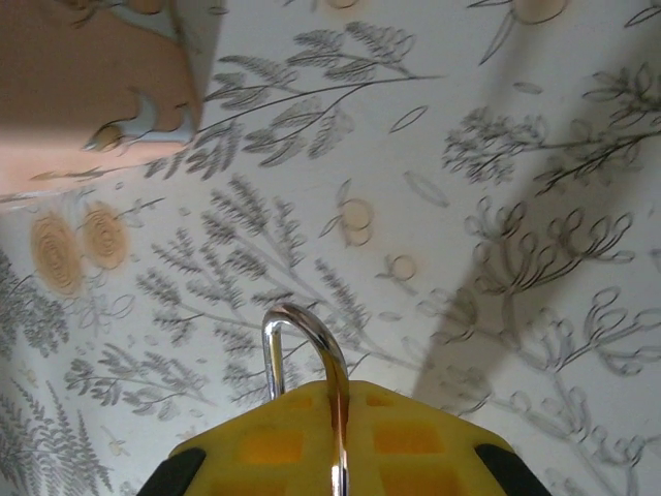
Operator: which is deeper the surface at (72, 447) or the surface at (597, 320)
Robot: the surface at (72, 447)
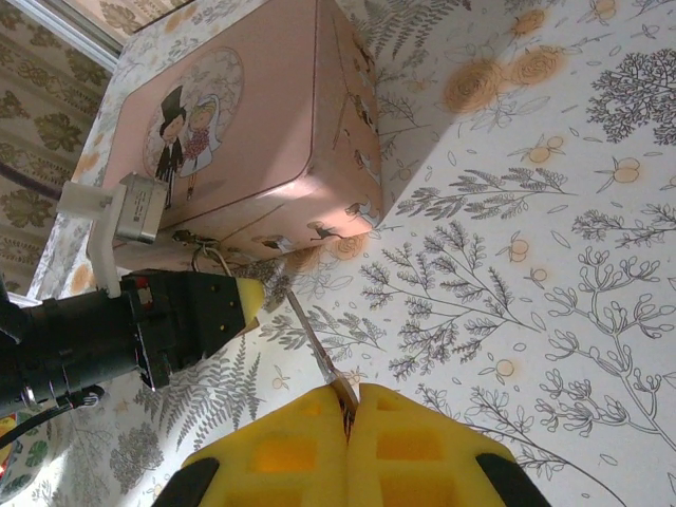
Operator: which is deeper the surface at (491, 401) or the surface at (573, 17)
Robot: the surface at (573, 17)
